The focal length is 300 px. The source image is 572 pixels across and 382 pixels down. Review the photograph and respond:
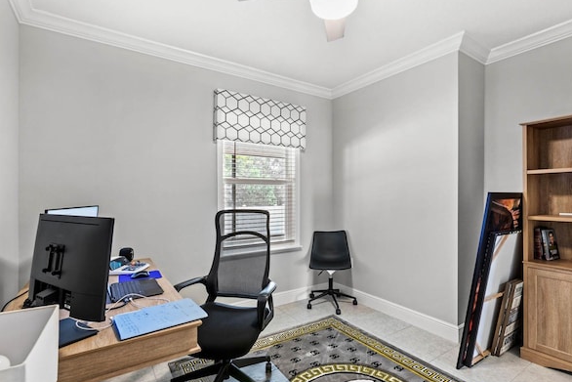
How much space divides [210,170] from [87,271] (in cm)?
192

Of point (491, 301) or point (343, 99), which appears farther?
point (343, 99)

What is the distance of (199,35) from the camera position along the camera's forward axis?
8.44ft

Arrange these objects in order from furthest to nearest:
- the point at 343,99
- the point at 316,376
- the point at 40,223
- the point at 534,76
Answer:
the point at 343,99 → the point at 534,76 → the point at 316,376 → the point at 40,223

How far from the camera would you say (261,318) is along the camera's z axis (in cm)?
182

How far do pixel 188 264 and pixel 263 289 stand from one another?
110 cm

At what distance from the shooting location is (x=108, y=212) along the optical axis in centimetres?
255

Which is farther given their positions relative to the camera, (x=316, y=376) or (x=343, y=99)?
(x=343, y=99)

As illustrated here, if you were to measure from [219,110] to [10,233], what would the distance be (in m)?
1.85

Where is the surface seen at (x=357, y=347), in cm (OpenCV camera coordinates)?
(60, 130, 248)

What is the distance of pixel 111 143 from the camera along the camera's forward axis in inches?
102

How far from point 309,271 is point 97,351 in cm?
282

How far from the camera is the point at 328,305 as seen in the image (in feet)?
11.2

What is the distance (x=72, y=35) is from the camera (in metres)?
2.44

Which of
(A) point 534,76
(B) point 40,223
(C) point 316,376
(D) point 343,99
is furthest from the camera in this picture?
(D) point 343,99

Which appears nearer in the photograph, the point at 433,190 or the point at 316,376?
the point at 316,376

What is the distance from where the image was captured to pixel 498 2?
2060 mm

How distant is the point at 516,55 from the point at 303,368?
3.15 m

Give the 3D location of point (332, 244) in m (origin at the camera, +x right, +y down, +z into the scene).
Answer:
(0.56, 0.64, 3.60)

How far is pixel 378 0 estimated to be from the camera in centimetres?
206

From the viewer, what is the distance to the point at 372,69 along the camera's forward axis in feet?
10.5

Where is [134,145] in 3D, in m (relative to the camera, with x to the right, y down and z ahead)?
(-1.31, -0.40, 2.67)

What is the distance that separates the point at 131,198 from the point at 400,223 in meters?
2.53
